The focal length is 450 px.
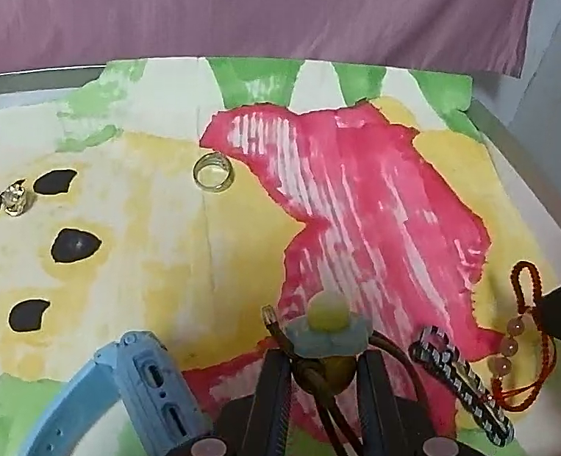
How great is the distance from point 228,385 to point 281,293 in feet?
0.16

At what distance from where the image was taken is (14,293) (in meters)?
0.16

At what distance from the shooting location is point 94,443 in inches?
5.00

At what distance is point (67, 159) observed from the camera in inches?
8.70

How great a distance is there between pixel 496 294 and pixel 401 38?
818 mm

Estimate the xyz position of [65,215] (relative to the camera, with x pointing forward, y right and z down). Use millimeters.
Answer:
(196, -101, -7)

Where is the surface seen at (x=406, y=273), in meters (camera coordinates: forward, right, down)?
(0.204, 0.058, 0.021)

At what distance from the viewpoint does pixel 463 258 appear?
0.711 ft

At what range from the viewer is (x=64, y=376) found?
0.467 feet

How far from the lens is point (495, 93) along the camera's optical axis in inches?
48.85

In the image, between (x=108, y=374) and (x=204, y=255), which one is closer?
(x=108, y=374)

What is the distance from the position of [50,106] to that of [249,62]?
0.402ft

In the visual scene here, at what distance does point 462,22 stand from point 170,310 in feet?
3.32

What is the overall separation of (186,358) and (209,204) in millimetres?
83

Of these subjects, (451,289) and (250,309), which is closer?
(250,309)

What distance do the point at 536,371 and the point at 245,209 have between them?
156 mm

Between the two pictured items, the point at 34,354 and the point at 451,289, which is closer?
the point at 34,354

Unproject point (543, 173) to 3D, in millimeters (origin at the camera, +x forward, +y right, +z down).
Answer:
(233, 154, -34)

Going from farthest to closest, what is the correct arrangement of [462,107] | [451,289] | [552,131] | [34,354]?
[552,131] → [462,107] → [451,289] → [34,354]

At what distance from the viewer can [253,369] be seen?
158 mm

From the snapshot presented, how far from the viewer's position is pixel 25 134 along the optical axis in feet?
0.74

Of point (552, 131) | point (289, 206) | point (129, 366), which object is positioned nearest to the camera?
point (129, 366)

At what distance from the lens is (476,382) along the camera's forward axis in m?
0.16
